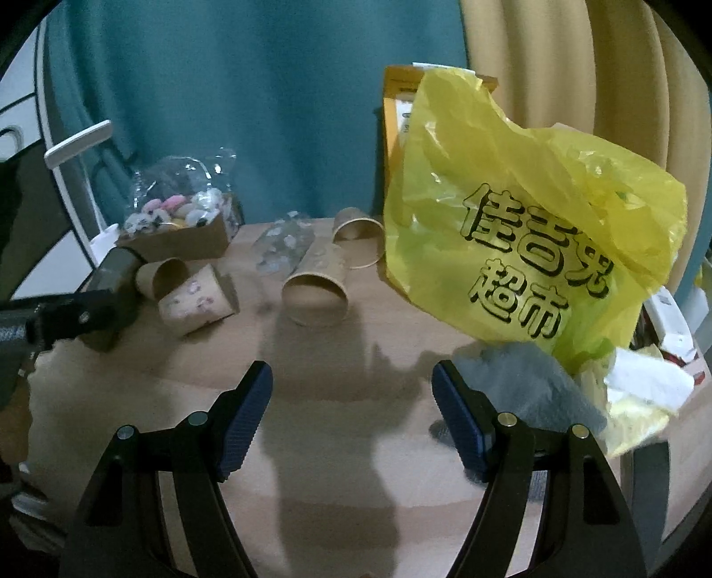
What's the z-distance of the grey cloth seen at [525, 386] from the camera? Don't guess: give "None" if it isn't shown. 0.159 m
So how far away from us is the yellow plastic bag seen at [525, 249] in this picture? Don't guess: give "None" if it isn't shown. 0.217 m
